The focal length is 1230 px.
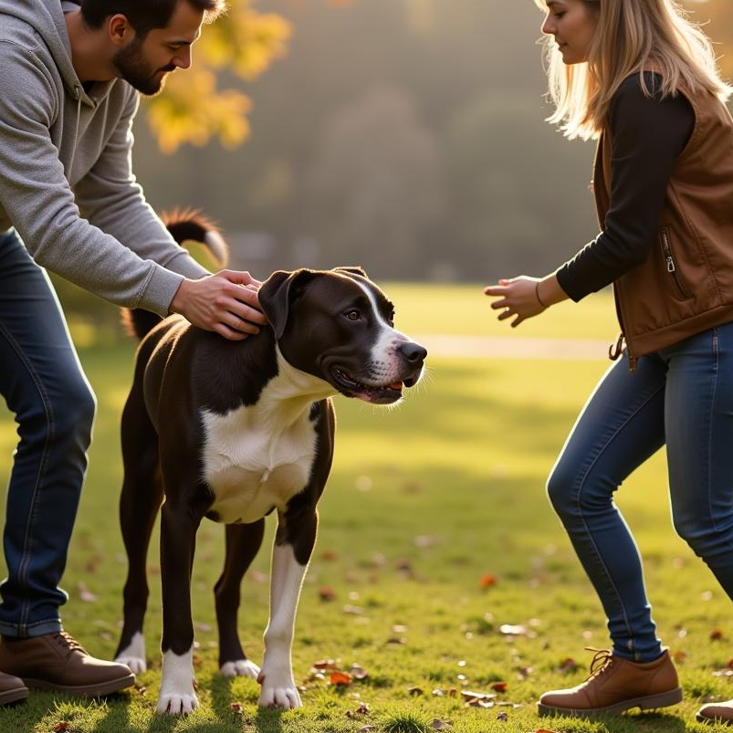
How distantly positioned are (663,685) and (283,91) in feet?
220

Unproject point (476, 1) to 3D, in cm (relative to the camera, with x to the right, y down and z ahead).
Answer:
(649, -2164, 7199)

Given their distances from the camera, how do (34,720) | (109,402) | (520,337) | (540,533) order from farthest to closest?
(520,337)
(109,402)
(540,533)
(34,720)

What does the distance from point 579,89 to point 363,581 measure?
3603 mm

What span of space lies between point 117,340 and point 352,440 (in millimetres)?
11578

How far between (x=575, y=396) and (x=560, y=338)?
1000cm

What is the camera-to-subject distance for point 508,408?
50.5 ft

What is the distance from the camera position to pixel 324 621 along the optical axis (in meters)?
6.06

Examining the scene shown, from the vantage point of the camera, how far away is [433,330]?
26.8 m

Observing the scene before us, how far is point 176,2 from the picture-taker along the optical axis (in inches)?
158

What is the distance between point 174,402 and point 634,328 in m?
1.61

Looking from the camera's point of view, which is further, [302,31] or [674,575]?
[302,31]

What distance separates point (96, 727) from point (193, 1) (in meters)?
2.40

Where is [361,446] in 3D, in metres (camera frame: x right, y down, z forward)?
(-0.06, 0.82, 12.61)

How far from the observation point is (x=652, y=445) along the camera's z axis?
4.43 metres

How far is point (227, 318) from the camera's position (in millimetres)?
4095

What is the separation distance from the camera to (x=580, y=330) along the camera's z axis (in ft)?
92.7

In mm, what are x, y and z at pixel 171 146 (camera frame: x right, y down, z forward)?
(-3099, -3490, 19418)

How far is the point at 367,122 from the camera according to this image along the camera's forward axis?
202 feet

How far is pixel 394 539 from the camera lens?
8306 mm

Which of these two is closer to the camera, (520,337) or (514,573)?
(514,573)

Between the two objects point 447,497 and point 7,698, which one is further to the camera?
point 447,497

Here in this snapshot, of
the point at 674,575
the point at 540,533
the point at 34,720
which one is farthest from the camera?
the point at 540,533
